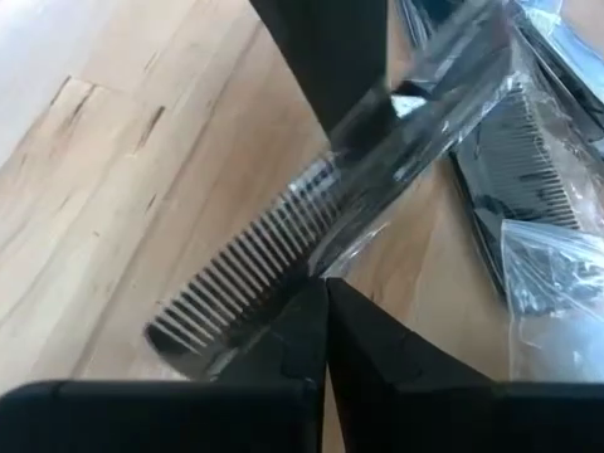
From the camera, how far is the spot at (544, 183)?
11.5 centimeters
For this image, determine the depth of the spot at (472, 127).
12.1 centimeters
What is the true 3D distance from the spot at (183, 340) to the spot at (442, 91)?
9.9 centimeters
Depth to the spot at (183, 340), please.
10.0 centimeters
I need the actual distance from the spot at (472, 127) to the spot at (93, 237), not the on-screen one.
11.3 centimeters
distance from camera to the spot at (93, 237)?
11.2 centimeters
